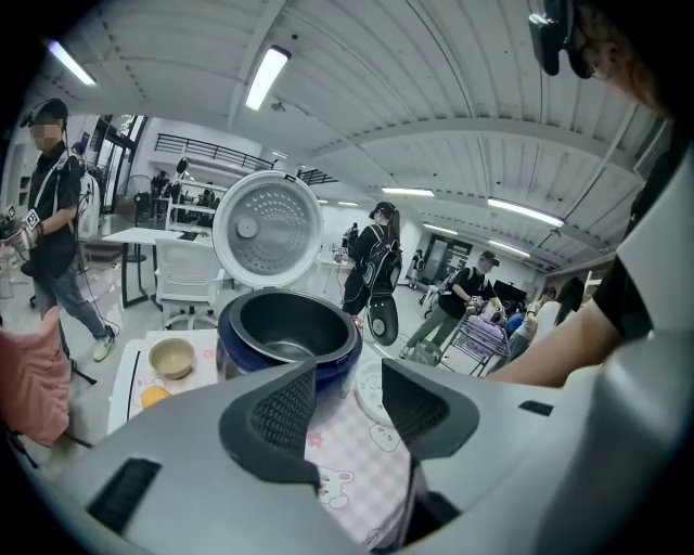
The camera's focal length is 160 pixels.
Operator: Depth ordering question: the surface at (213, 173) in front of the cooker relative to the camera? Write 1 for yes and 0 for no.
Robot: 0
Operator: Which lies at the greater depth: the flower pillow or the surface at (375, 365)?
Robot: This image doesn't seem to have a flower pillow in it.
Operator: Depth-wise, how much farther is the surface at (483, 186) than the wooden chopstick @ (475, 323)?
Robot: This photo doesn't show any wooden chopstick.
